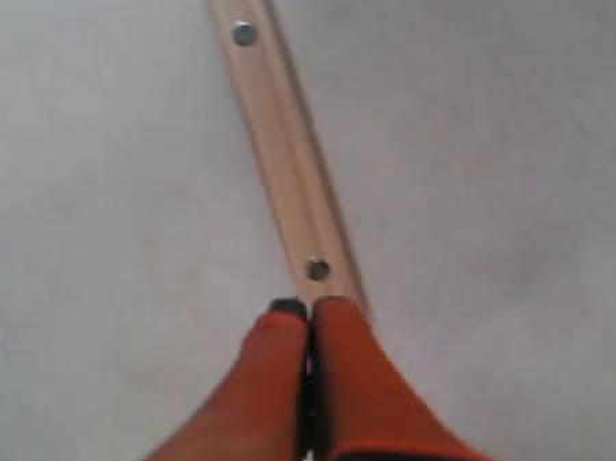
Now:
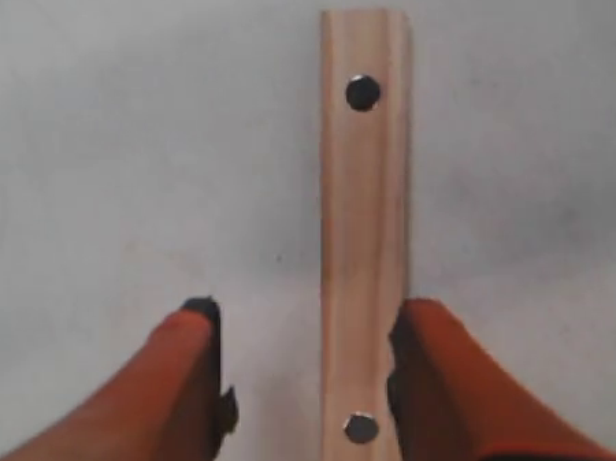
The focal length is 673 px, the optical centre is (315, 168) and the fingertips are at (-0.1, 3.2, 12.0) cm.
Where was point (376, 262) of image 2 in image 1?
[293, 156]
